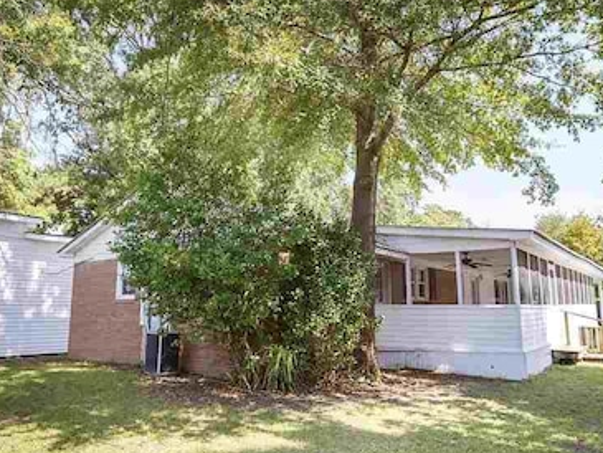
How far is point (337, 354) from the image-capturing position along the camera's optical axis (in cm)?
985

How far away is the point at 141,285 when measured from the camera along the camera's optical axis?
29.3 ft

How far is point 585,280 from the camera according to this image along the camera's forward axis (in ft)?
77.3

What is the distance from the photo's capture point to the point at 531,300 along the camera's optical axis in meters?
13.4

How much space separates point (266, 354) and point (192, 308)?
170 cm

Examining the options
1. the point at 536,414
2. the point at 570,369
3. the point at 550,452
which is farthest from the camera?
the point at 570,369

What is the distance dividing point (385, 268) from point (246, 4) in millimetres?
8688

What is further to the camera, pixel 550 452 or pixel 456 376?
pixel 456 376

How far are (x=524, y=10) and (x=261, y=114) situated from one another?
528cm

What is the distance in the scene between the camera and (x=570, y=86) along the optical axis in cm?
991

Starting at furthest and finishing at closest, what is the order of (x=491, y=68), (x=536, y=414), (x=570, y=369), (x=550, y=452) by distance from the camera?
(x=570, y=369)
(x=491, y=68)
(x=536, y=414)
(x=550, y=452)

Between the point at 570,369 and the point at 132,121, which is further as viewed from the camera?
the point at 570,369

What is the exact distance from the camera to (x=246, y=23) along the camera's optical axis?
777 centimetres

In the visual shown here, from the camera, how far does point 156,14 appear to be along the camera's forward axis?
27.9ft

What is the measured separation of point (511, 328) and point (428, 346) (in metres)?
2.00

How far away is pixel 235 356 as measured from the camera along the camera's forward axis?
9898 mm

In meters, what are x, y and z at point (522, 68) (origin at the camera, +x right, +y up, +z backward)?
(4.30, 3.06, -10.19)

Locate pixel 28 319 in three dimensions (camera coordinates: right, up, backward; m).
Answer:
(-8.38, -2.87, -16.47)

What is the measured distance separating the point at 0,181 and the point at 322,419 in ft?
46.0

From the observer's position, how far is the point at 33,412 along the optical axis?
7969mm

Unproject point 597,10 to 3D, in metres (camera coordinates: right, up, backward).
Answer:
(4.13, 3.01, -7.30)

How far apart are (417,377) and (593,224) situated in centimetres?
2621

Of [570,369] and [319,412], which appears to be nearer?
[319,412]
